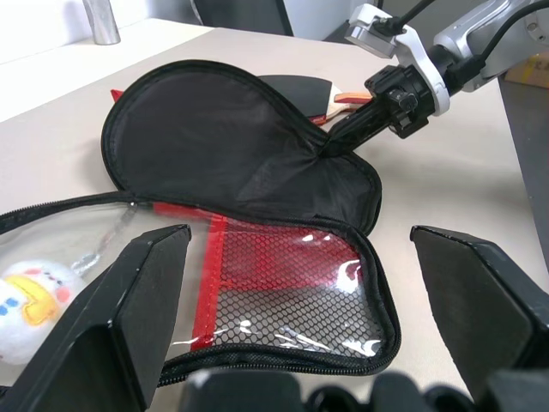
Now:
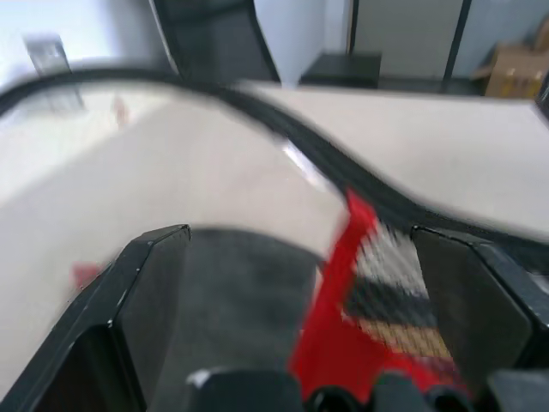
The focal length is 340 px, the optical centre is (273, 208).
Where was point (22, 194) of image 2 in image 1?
[75, 95]
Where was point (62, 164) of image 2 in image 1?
[103, 79]
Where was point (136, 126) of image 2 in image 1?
[162, 58]
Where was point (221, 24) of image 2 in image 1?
out of view
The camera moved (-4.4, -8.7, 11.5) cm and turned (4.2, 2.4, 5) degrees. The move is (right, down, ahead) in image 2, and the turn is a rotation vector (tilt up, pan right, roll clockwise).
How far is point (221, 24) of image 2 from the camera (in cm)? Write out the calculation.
In image 1: out of view, so can't triangulate
Depth by eye: about 86.6 cm
